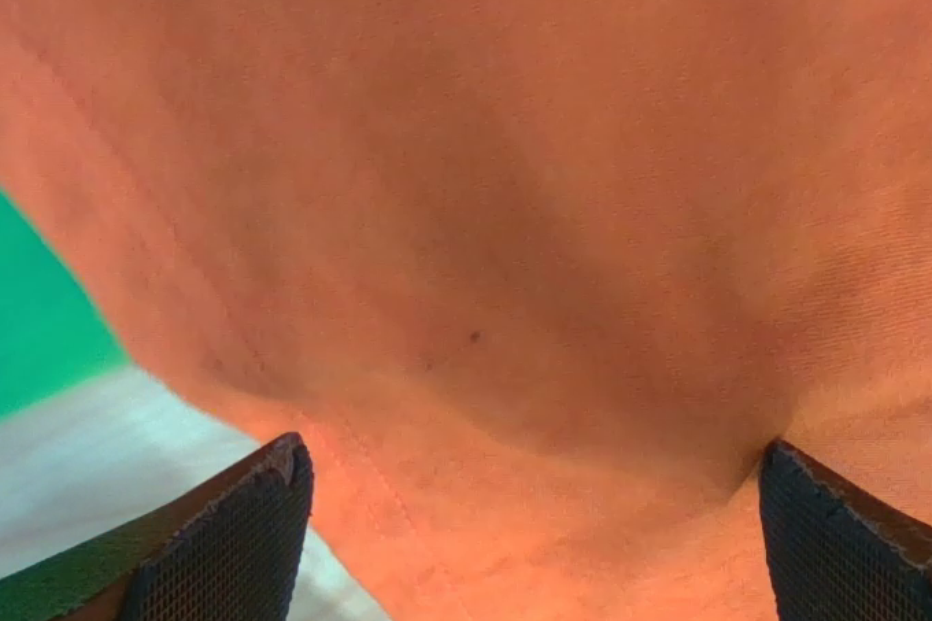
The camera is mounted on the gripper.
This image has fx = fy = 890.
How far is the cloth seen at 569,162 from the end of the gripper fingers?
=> 5 cm
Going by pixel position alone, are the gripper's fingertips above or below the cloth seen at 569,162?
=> below
